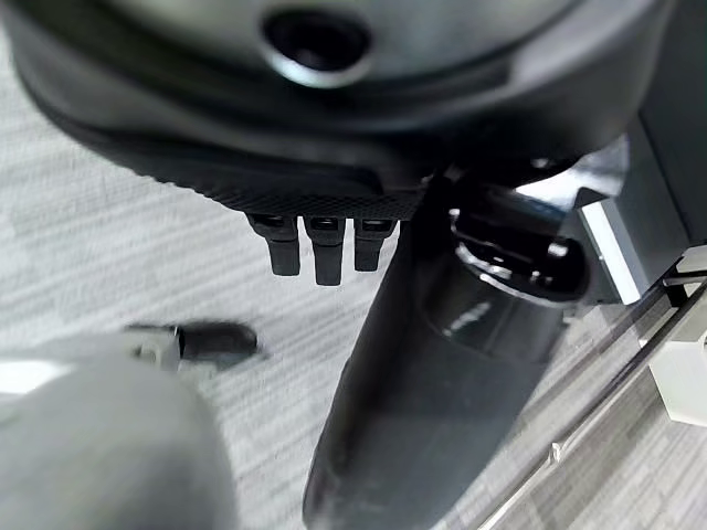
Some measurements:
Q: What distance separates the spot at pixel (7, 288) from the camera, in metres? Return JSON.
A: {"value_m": 0.497}
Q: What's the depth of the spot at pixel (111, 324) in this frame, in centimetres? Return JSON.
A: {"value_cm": 53.2}
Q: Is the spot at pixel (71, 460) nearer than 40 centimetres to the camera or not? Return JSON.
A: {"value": true}
